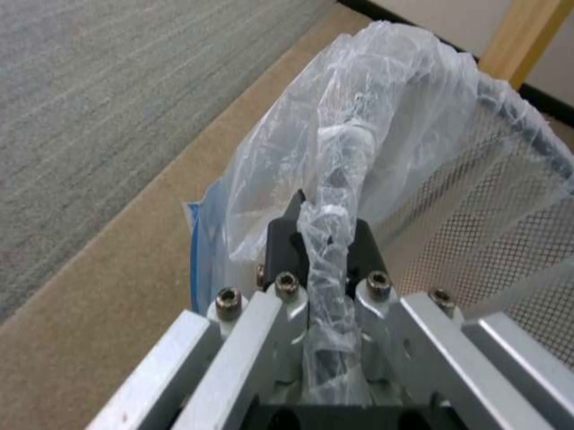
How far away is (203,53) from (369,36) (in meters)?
0.77

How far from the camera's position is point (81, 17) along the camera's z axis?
2.559 ft

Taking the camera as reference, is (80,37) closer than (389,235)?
No

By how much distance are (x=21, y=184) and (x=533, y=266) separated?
2.262ft

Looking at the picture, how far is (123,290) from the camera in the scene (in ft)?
1.39

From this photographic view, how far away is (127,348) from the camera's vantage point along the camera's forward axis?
0.38 meters

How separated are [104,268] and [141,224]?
7.7cm

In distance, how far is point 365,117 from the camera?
121 millimetres

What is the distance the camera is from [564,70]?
1012 millimetres

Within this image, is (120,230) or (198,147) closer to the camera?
(120,230)

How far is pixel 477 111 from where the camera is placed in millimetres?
169

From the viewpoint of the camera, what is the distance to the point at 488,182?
0.19 metres

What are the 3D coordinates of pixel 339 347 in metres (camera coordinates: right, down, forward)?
(0.016, 0.030, 0.088)

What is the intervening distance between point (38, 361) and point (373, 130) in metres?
0.45

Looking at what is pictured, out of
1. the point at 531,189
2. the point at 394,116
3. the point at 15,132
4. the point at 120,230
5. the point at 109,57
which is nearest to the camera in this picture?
the point at 394,116

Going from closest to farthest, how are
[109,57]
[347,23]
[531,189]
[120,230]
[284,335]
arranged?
[284,335], [531,189], [120,230], [109,57], [347,23]

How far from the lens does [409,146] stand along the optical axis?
6.18 inches

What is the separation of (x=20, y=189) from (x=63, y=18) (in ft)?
1.59

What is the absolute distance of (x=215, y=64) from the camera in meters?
0.79

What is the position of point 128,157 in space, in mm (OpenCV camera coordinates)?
(-309, -87, 562)

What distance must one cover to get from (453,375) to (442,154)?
0.13 meters

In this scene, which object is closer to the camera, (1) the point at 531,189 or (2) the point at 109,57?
(1) the point at 531,189

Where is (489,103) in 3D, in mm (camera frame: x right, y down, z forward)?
(119, -50, 168)
